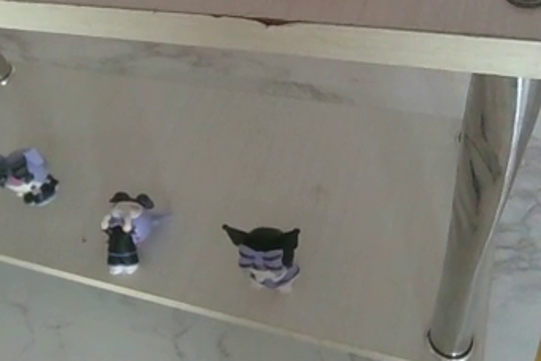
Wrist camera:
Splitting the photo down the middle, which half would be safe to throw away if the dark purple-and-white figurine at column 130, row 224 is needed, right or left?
right
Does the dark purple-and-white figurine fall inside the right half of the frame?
no
